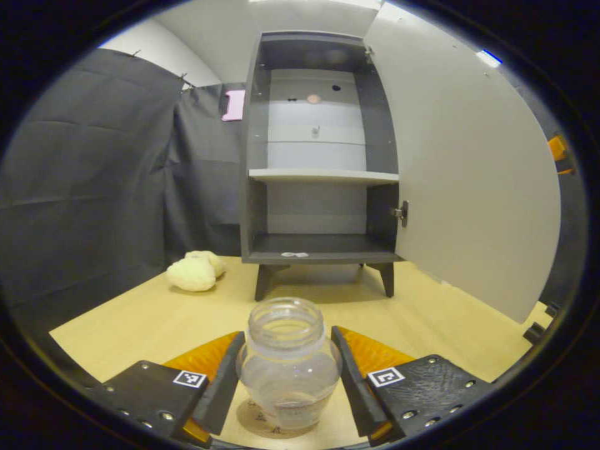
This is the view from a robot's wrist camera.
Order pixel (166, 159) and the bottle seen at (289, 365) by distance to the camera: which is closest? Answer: bottle seen at (289, 365)
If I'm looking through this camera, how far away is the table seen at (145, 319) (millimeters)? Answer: 304
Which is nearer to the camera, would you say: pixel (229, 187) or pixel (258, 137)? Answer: pixel (258, 137)
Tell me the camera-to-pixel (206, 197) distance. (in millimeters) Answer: 1051
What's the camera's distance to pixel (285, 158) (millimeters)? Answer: 703
